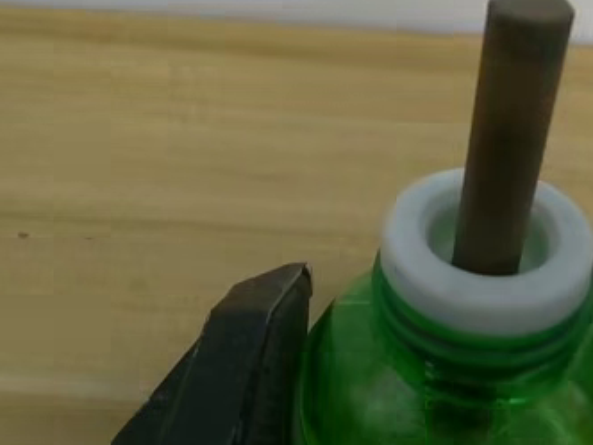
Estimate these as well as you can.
please estimate depth for the brown wick rod at [513, 131]
Measure in mm. Reply in plain English. Answer: Roughly 66 millimeters from the viewpoint.
Tell me the distance from the viewpoint to the surface at [542, 349]. Measure in mm. Reply in plain English. Answer: The depth is 71 millimeters.
Along the viewing direction, how far away is the surface at [247, 367], in mm? Reply in plain English. Answer: I'd estimate 71 millimeters.
How far back from the lens is the surface at [400, 251], in mm? Reply in plain English. Answer: I'd say 75 millimeters.
How far into the scene is the surface at [388, 274], counting from the camera, in mm? Reply in plain English. Answer: 76 millimeters or so.
What's the distance between the brown wick rod at [513, 131] and the surface at [542, 349], in mm? Reply in plain English. Answer: Approximately 24 millimeters.
distance camera the surface at [438, 363]
Measure in mm. Reply in plain English. Answer: It's roughly 73 millimeters from the lens.
